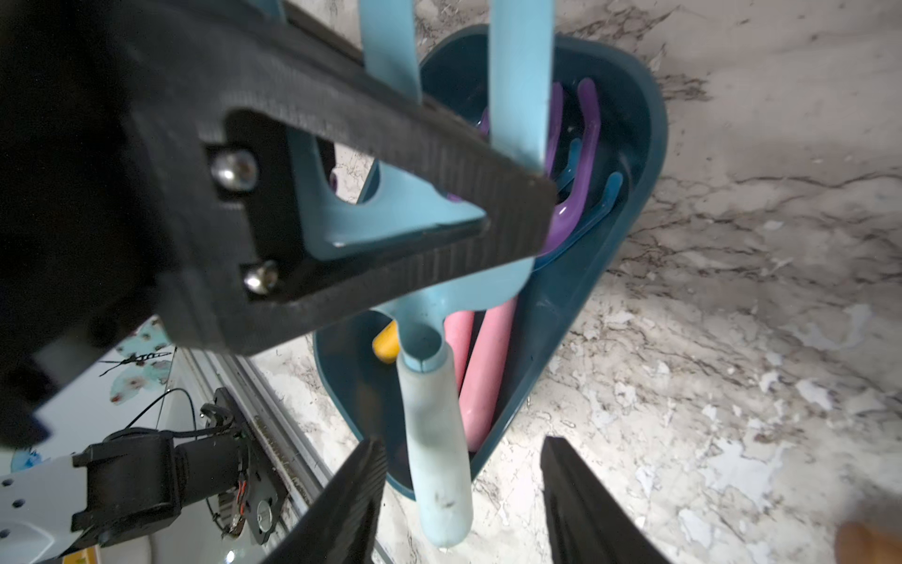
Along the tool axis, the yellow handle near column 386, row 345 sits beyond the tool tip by 0.144 m.
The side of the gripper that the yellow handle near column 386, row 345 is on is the left.
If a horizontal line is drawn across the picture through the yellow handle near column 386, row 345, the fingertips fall below it.
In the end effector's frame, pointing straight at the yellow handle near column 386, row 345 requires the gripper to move down.
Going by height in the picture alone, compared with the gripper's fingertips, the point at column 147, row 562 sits lower.
